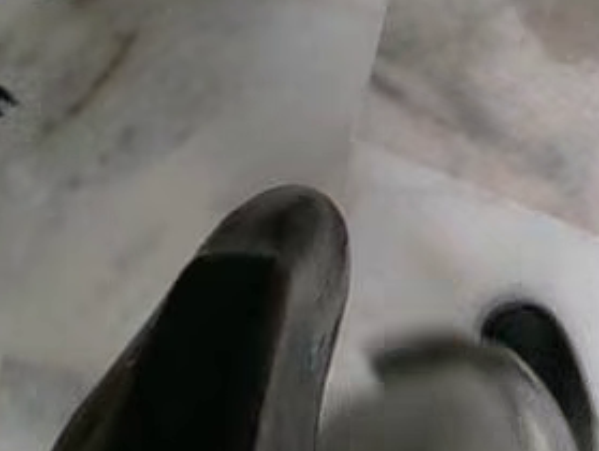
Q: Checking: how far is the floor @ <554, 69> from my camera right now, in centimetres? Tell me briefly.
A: The floor @ <554, 69> lies at roughly 59.4 centimetres from the camera.
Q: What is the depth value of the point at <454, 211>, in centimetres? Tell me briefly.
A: The point at <454, 211> lies at roughly 61.4 centimetres from the camera.
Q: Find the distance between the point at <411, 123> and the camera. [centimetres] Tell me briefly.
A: Along the camera's viewing axis, the point at <411, 123> is 62.2 centimetres out.
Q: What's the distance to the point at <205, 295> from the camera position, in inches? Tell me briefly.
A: From the viewpoint of this photo, the point at <205, 295> is 2.8 inches away.
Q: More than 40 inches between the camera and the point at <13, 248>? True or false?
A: false
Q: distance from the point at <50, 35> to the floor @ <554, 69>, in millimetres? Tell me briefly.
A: Going straight from the point at <50, 35> to the floor @ <554, 69> covers 397 millimetres.
